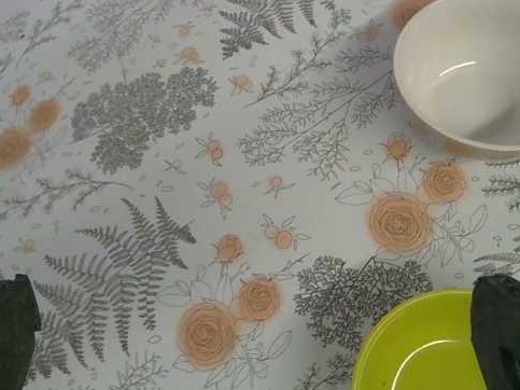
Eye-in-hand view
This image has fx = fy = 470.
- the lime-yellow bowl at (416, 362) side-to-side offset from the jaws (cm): 9.5 to the right
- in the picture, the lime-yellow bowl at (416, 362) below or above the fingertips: below
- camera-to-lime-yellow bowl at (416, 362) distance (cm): 26.0
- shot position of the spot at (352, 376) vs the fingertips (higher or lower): lower
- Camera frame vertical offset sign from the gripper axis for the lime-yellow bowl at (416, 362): down
